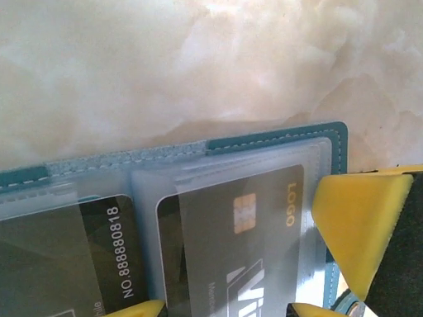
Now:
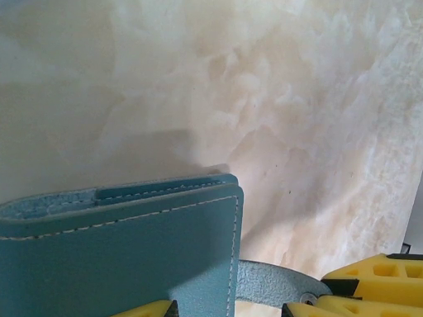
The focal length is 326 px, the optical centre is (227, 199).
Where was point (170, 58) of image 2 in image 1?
out of view
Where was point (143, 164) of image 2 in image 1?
[224, 87]
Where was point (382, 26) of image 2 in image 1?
out of view
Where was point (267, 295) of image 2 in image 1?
hidden
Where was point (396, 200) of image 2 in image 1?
out of view
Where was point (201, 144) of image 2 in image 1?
[289, 80]
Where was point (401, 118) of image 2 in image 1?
out of view
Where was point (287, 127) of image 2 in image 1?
[398, 83]
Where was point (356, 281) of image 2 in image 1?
moved
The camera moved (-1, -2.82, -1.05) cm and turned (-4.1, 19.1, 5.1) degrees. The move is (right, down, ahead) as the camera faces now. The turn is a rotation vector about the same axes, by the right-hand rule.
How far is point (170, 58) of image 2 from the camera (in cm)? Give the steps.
Match in image 1: out of view, so can't triangulate
Depth ≈ 9.6 cm
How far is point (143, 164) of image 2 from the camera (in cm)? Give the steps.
Match in image 1: (224, 87)
Lens distortion: small
Corrected for the turn = (224, 87) rotated by (4.1, -19.1, -5.1) degrees = (97, 57)
Parallax in y = 57 − 164 = -107 px
Pixels from centre = 57 − 199 = -142 px
Depth = (focal length × move down − pixels from centre × move ahead) ÷ parallax = (326 × (-2.82) − (-142) × (-1.05)) ÷ (-107) = (-919.32 − 149.1) ÷ (-107) = -1068.42 ÷ (-107) = 10.0 cm
